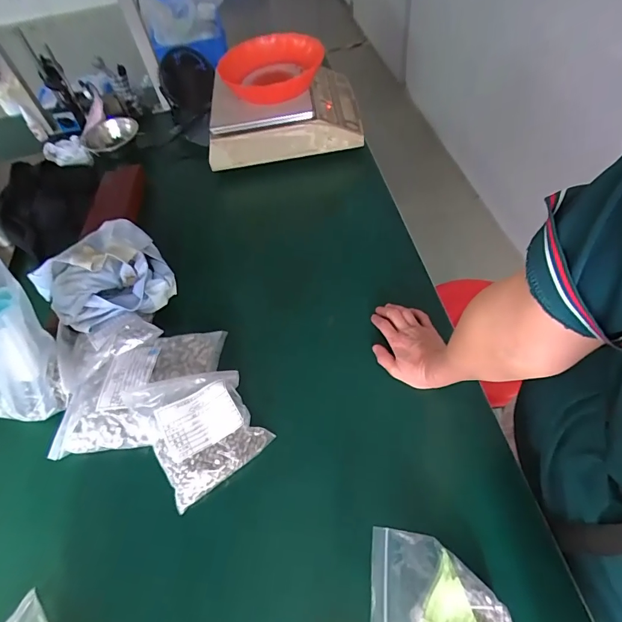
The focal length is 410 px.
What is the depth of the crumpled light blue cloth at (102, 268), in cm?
63.4
